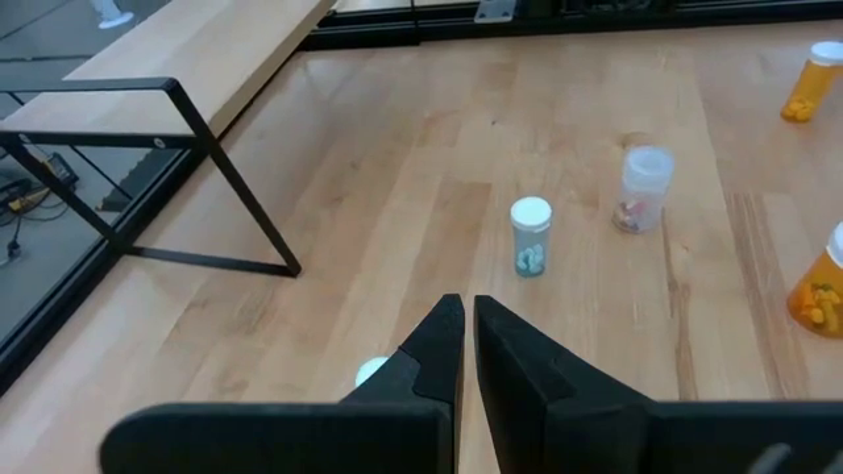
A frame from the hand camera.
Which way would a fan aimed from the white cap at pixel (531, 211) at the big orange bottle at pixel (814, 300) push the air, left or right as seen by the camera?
right
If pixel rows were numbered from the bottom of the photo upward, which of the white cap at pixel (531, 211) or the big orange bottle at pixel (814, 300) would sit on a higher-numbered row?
the white cap
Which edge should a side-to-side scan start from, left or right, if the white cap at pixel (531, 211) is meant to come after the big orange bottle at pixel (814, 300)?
right
